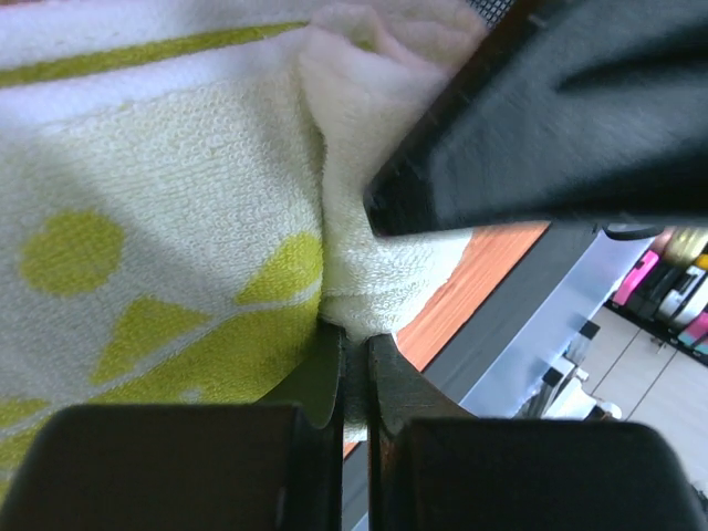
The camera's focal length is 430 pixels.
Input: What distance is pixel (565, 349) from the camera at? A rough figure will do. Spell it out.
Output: seventy-three centimetres
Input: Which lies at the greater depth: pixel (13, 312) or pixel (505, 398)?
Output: pixel (505, 398)
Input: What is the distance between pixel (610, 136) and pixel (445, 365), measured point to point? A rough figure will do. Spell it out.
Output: twenty-four centimetres
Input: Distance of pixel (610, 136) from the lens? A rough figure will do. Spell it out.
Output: six centimetres
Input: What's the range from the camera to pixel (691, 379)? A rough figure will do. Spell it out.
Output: two hundred ninety-seven centimetres
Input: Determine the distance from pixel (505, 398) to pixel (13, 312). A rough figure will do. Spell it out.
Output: fifty-three centimetres
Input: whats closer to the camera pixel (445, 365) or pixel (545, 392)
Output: pixel (445, 365)
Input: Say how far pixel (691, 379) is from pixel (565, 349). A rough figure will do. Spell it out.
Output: three hundred five centimetres
